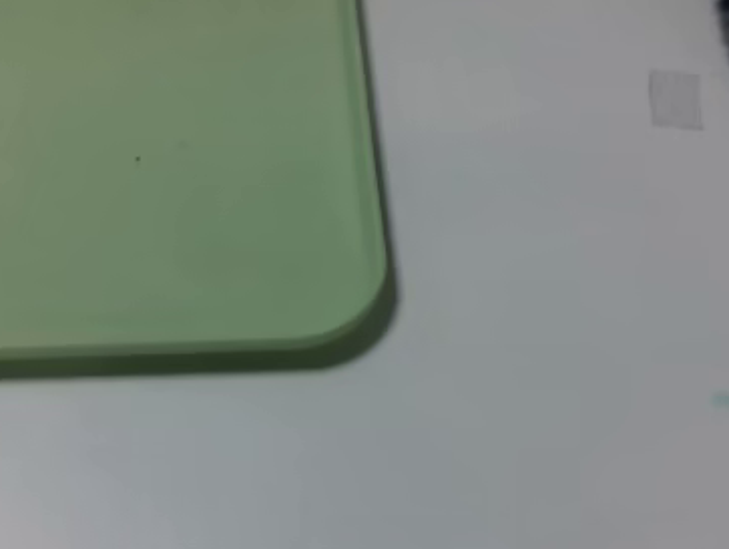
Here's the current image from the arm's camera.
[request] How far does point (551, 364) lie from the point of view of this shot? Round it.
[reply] 37 cm
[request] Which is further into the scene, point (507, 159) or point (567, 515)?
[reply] Point (507, 159)
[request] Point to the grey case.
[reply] I can't tell, because I don't see any grey case.
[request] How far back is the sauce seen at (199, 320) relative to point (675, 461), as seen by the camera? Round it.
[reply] I'd need a view that shows the sauce, and this one doesn't.
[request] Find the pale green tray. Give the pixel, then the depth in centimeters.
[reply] (23, 91), 42 cm
